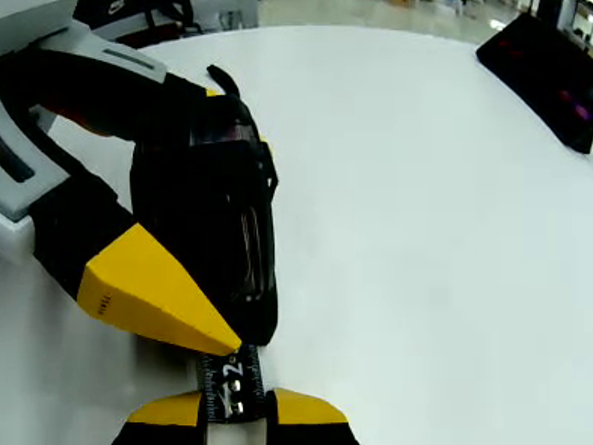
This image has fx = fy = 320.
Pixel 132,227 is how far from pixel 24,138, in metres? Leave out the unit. 0.050
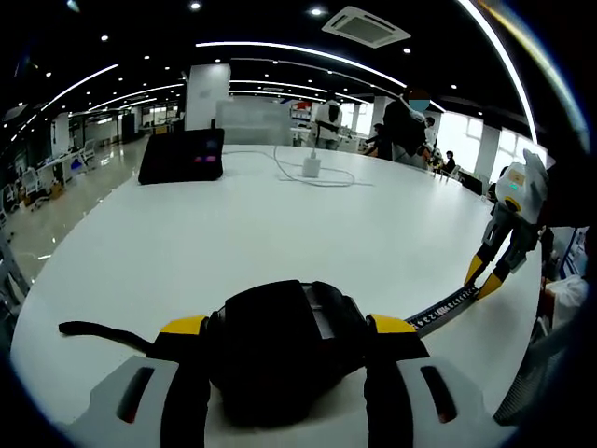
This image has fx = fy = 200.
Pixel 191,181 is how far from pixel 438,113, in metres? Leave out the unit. 6.872
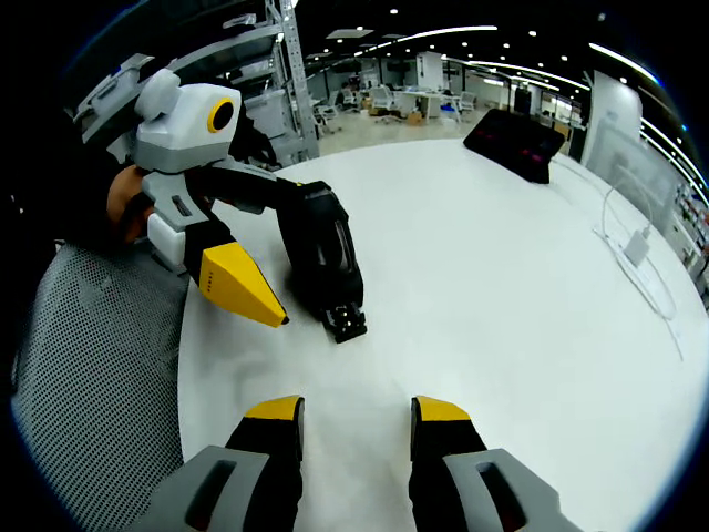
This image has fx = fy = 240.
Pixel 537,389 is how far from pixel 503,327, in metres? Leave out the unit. 0.058
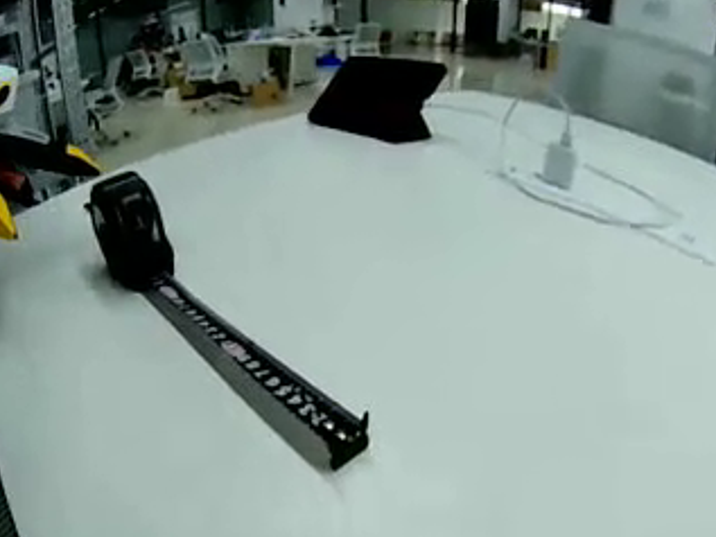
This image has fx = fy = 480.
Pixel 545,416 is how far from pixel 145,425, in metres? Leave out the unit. 0.218
